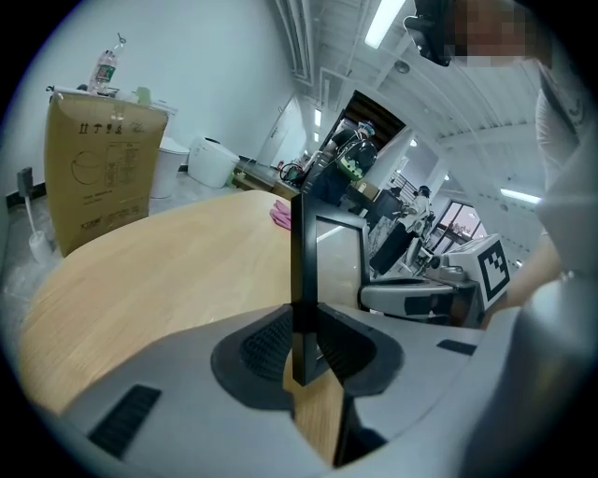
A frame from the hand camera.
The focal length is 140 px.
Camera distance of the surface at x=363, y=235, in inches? 5.9 inches.
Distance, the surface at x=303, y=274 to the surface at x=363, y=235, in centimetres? 8.4 centimetres.
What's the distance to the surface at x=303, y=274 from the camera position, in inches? 4.2 inches.
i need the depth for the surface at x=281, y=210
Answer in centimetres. 56.5 centimetres.
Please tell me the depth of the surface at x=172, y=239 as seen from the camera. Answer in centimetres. 17.8 centimetres.
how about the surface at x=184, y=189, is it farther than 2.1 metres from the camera No.
